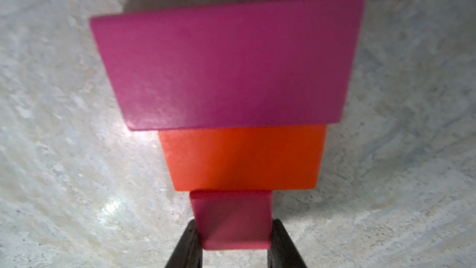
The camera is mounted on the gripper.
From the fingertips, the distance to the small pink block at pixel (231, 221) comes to 2.1 cm.
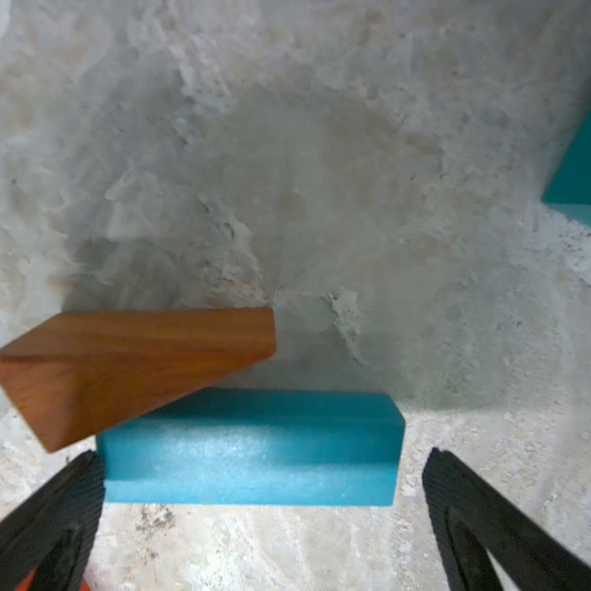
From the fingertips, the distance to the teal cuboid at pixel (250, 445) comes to 1.2 cm.
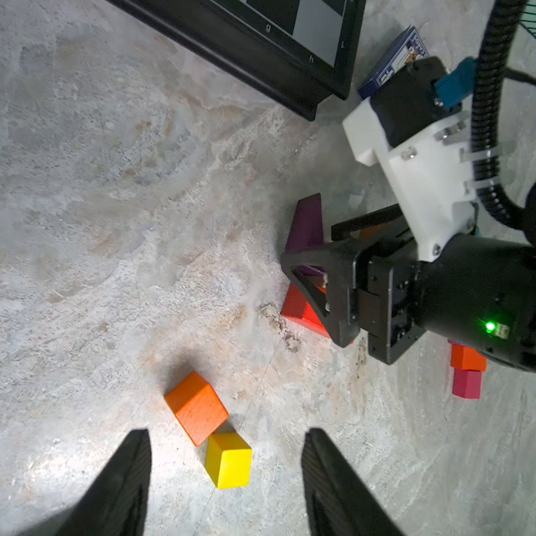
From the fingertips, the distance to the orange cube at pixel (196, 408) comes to 11.5 cm.
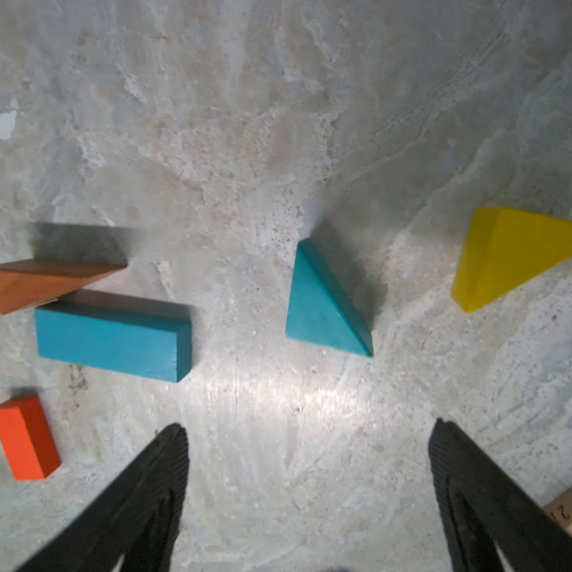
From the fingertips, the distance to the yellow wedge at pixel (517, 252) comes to 10.4 cm.
